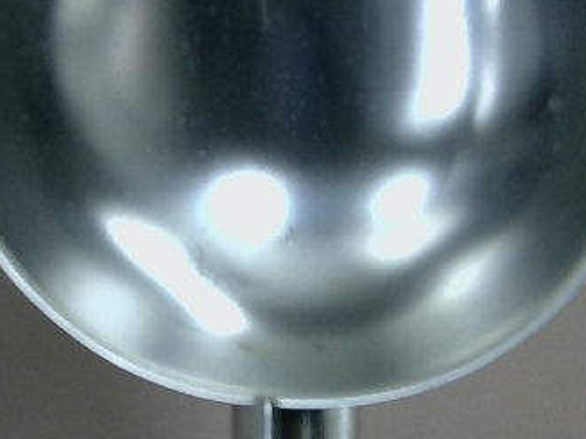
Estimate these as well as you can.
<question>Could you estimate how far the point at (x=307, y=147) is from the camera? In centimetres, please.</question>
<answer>14.3</answer>
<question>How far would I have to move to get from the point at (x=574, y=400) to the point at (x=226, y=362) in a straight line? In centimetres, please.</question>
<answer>27.7</answer>
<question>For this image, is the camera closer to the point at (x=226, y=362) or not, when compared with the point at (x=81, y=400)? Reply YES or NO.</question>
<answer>YES.</answer>
